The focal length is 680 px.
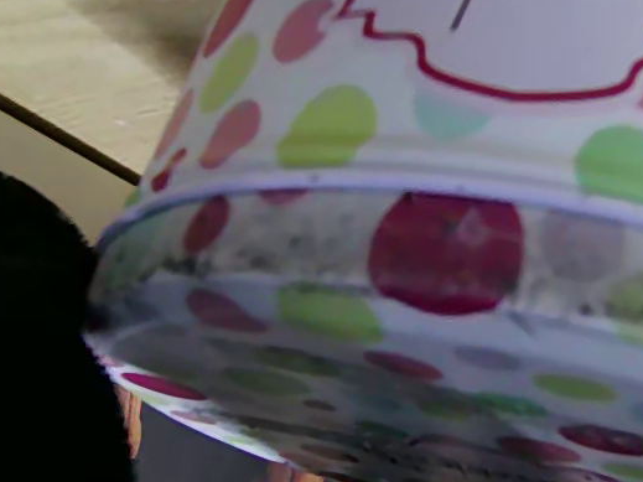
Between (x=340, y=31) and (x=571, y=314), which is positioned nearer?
(x=571, y=314)

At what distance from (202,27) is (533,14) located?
9.9 centimetres

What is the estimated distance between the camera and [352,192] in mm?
62

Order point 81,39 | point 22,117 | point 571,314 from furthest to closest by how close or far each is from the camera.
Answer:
point 22,117 → point 81,39 → point 571,314

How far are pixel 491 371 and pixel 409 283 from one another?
1.6cm

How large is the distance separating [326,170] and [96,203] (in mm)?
168

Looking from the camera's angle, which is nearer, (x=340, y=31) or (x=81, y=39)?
(x=340, y=31)

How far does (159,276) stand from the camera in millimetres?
69

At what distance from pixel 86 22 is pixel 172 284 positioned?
11.5 cm

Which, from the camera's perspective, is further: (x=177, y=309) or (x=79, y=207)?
(x=79, y=207)

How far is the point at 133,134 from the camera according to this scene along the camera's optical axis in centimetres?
20.9

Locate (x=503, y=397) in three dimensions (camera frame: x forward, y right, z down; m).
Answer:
(0.071, 0.020, 0.017)

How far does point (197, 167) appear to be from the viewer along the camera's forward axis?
0.243ft

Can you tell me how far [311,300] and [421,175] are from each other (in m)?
0.015

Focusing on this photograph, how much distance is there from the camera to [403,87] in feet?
0.217

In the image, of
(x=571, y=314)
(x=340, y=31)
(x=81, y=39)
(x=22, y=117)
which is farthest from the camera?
(x=22, y=117)

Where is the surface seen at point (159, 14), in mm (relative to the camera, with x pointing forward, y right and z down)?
(153, -34, -48)

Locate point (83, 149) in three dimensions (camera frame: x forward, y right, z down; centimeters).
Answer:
(23.1, -7.6, -2.9)

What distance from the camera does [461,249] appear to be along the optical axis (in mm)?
57

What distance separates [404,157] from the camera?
2.43 inches

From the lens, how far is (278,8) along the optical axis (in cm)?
8.2

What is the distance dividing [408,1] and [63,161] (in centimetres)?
16.9

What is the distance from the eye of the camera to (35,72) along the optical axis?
192 mm
